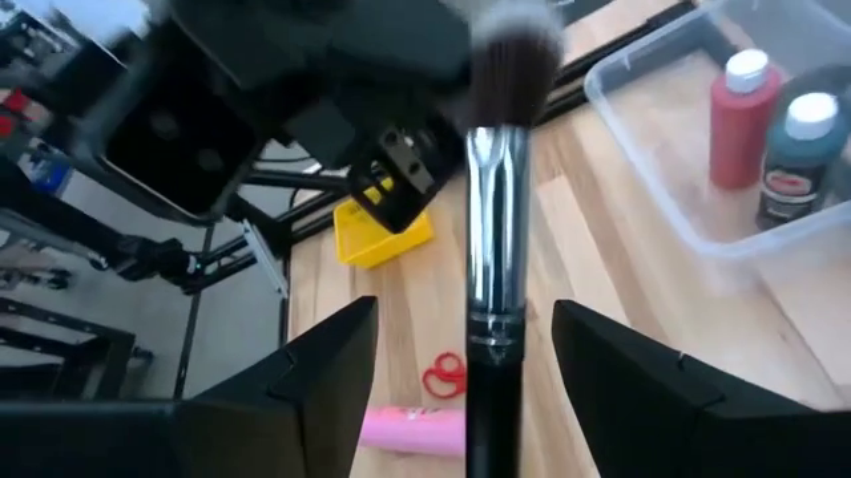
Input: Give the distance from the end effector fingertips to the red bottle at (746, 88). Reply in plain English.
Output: It's 39.9 cm.
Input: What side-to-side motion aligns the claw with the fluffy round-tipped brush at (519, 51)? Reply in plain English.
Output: Roughly 0.7 cm right for the fluffy round-tipped brush at (519, 51).
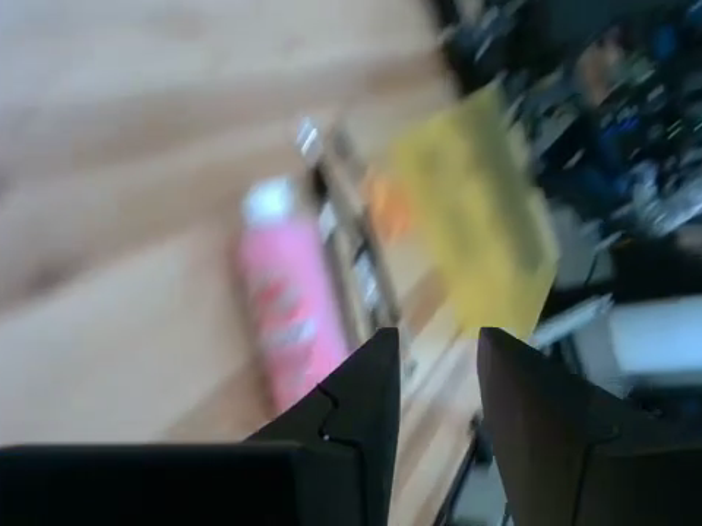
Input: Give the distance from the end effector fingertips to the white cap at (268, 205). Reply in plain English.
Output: It's 21.4 cm.
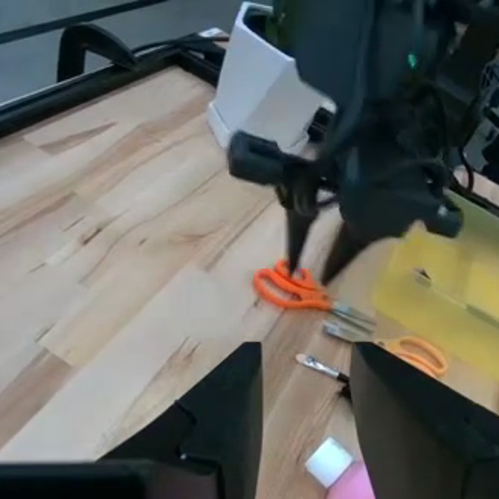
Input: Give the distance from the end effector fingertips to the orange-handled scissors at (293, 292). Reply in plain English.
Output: It's 36.5 cm.
